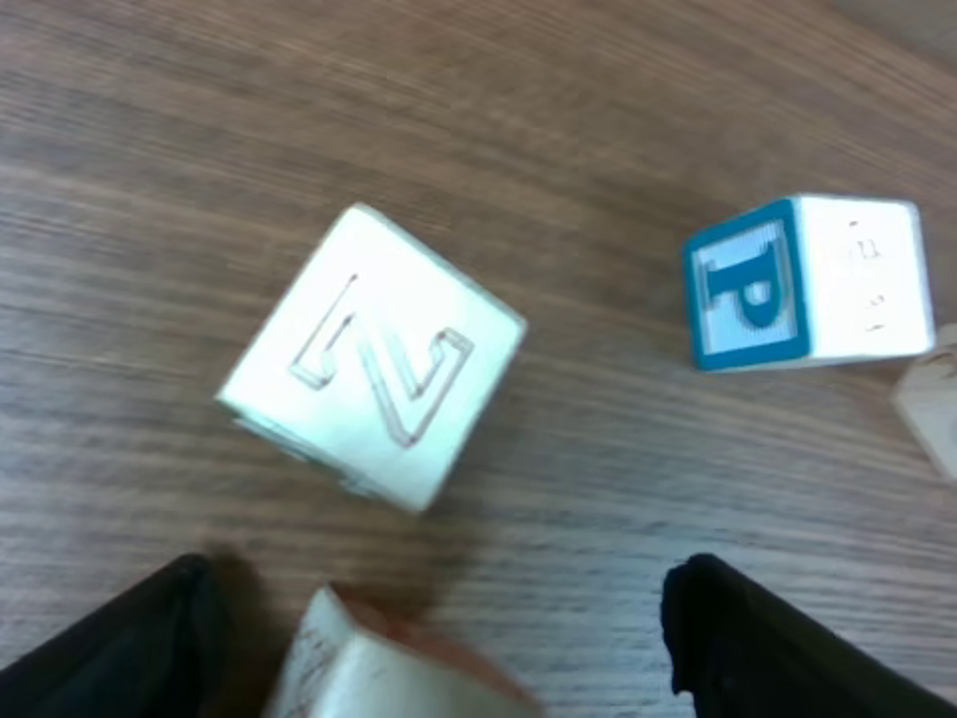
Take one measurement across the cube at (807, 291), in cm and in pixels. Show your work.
Real span ≈ 3.0 cm
Endpoints: (798, 196), (815, 364)
Span in the image = √((815 - 798)² + (364 - 196)²) = 169 px
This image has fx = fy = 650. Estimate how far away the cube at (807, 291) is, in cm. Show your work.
Depth = focal length · real span / span in the image = 650 · 3.0 / 169 = 11.5 cm
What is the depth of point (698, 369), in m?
0.138
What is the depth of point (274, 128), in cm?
11.4
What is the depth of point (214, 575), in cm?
10.2
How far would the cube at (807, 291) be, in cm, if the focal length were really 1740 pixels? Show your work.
Depth = focal length · real span / span in the image = 1740 · 3.0 / 169 = 30.9 cm
